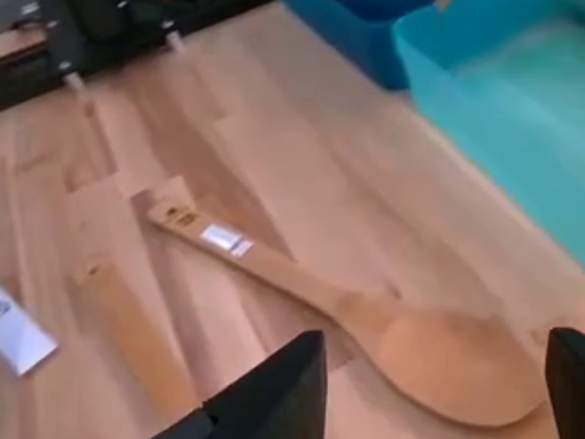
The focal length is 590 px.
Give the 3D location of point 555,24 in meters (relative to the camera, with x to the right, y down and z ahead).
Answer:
(0.227, -0.170, 0.482)

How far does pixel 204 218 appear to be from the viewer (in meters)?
0.430

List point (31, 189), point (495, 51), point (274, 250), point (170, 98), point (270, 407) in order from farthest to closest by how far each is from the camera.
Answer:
point (170, 98), point (31, 189), point (495, 51), point (274, 250), point (270, 407)

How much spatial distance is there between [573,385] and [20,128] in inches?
23.84

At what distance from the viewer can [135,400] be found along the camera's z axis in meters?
0.347

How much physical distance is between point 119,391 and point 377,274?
16.6 centimetres

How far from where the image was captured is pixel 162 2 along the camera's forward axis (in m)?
0.664

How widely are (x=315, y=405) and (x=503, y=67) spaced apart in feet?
1.459

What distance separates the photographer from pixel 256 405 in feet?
0.244

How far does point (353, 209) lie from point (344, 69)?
7.11 inches

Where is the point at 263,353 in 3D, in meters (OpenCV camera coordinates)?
(-0.016, 0.079, 0.344)

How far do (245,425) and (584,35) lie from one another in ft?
1.659

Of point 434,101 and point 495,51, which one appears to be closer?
point 434,101

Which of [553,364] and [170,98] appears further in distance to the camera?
[170,98]

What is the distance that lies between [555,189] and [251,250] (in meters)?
0.196

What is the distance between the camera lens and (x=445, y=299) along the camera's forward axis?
0.333 meters

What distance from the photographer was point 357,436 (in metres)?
0.291

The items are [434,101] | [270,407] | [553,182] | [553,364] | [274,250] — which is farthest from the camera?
[434,101]

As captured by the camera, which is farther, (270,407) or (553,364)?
(553,364)

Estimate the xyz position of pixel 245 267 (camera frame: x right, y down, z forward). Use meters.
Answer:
(-0.028, 0.031, 0.385)

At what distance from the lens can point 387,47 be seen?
45.5 centimetres

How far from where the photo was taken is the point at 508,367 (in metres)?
0.287

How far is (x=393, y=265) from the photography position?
0.362 meters
